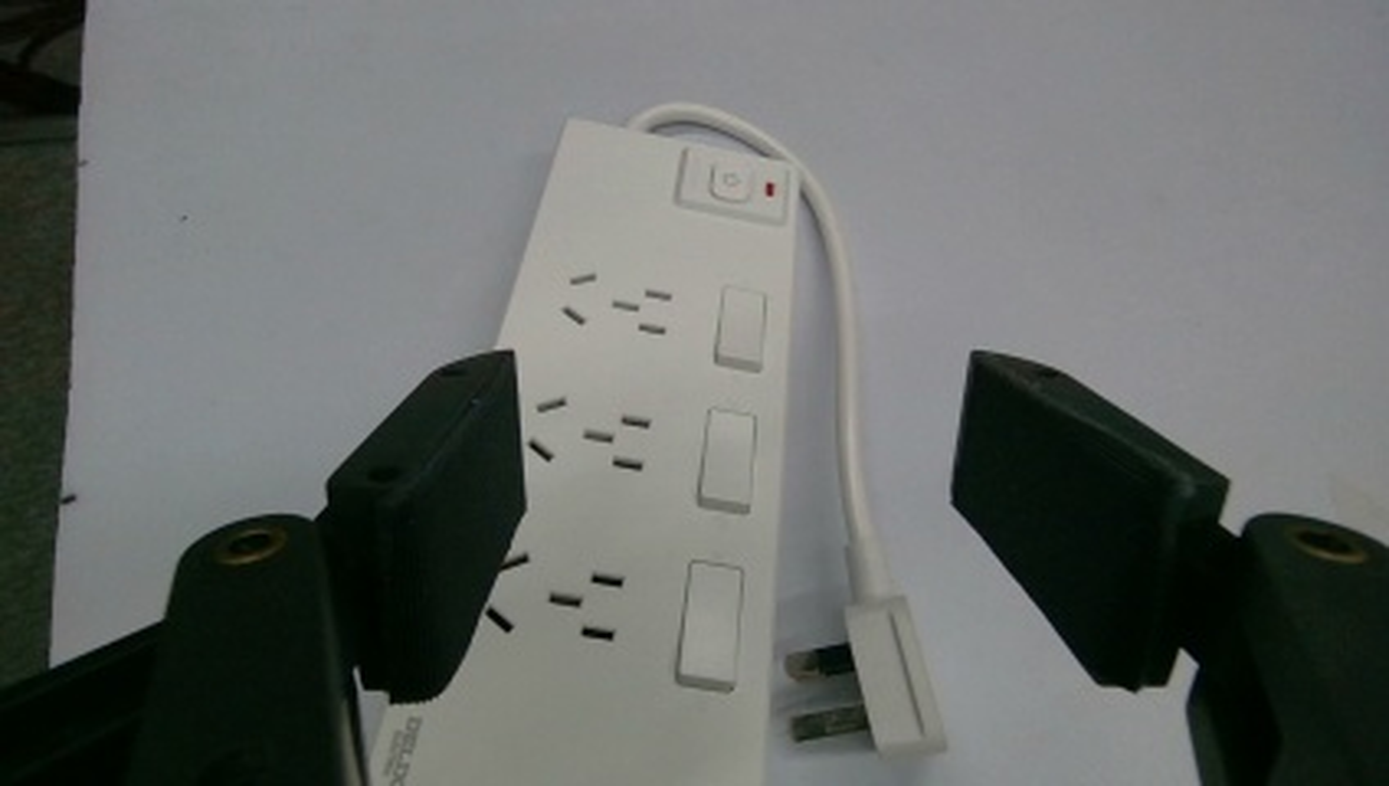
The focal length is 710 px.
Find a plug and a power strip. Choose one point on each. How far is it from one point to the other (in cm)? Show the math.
Plug: at (899, 712), depth ≈ 16.1 cm
Power strip: at (610, 692), depth ≈ 16.1 cm
Offset across the image ≈ 6.6 cm
Depth offset = 16.1 - 16.1 = 0.0 cm
Distance = √(offset across the image² + depth offset²) = √(6.6² + 0.0²) = 6.6 cm
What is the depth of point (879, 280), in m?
0.265
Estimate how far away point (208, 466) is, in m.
0.195
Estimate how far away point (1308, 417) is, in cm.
26.7
